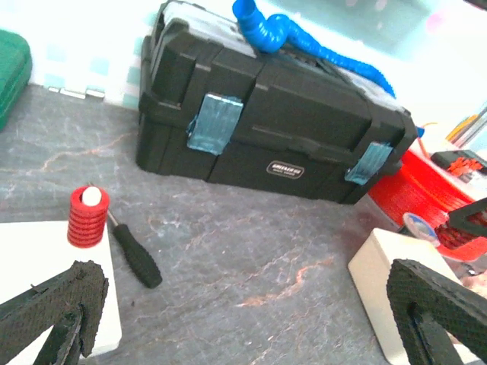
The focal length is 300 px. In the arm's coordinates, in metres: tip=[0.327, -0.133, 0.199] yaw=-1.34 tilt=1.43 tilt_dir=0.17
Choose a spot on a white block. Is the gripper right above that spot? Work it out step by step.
White block: at (46, 266)
Where the gripper would land: below the picture
Offset right in the picture ≈ -0.119 m
Offset up in the picture ≈ 0.107 m
Picture right, in the arm's axes = (cos(yaw), sin(yaw)) = (cos(-1.34), sin(-1.34)) = (0.229, -0.973)
Picture up, in the arm's axes = (-sin(yaw), cos(yaw)) = (0.973, 0.229)
Move = offset right × picture right + offset up × picture up = -0.119 × (0.229, -0.973) + 0.107 × (0.973, 0.229) = (0.077, 0.140) m
Goal = tip + move = (0.327, -0.133) + (0.077, 0.140) = (0.404, 0.007) m
Length of the move = √(0.077² + 0.140²) = 0.160 m
Lined up (within 0.02 m)? 0.160 ≥ 0.02, so no
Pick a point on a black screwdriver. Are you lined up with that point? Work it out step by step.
Black screwdriver: at (133, 251)
Where the gripper would land: below the picture
Offset right in the picture ≈ -0.057 m
Offset up in the picture ≈ 0.149 m
Picture right, in the arm's axes = (cos(yaw), sin(yaw)) = (cos(-1.34), sin(-1.34)) = (0.229, -0.973)
Picture up, in the arm's axes = (-sin(yaw), cos(yaw)) = (0.973, 0.229)
Move = offset right × picture right + offset up × picture up = -0.057 × (0.229, -0.973) + 0.149 × (0.973, 0.229) = (0.132, 0.090) m
Goal = tip + move = (0.327, -0.133) + (0.132, 0.090) = (0.459, -0.043) m
Length of the move = √(0.132² + 0.090²) = 0.160 m
Lined up (within 0.02 m)? 0.160 ≥ 0.02, so no
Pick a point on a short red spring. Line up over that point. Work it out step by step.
Short red spring: at (88, 217)
Where the gripper would land: below the picture
Offset right in the picture ≈ -0.097 m
Offset up in the picture ≈ 0.132 m
Picture right, in the arm's axes = (cos(yaw), sin(yaw)) = (cos(-1.34), sin(-1.34)) = (0.229, -0.973)
Picture up, in the arm's axes = (-sin(yaw), cos(yaw)) = (0.973, 0.229)
Move = offset right × picture right + offset up × picture up = -0.097 × (0.229, -0.973) + 0.132 × (0.973, 0.229) = (0.106, 0.125) m
Goal = tip + move = (0.327, -0.133) + (0.106, 0.125) = (0.433, -0.008) m
Length of the move = √(0.106² + 0.125²) = 0.164 m
Already lined up (within 0.02 m)? 0.164 ≥ 0.02, so no
